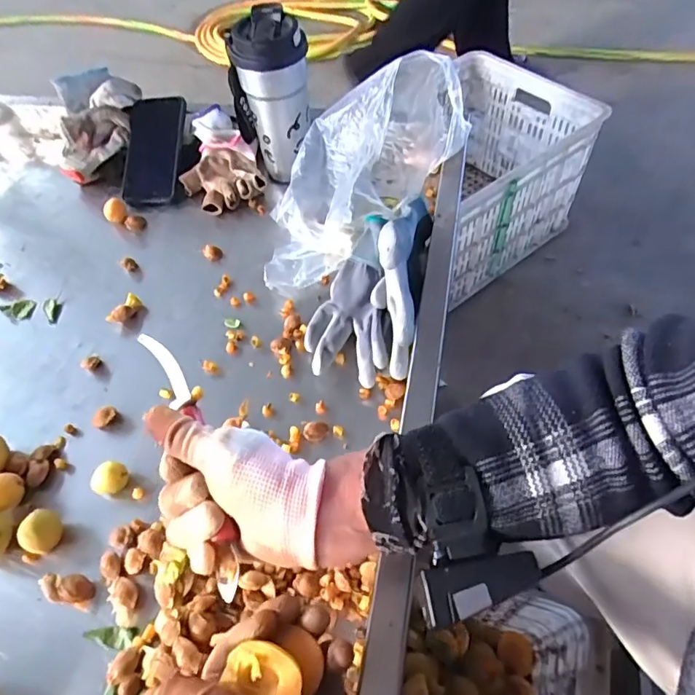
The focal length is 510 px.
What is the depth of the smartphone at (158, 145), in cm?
69.9
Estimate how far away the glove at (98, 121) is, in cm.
70.3
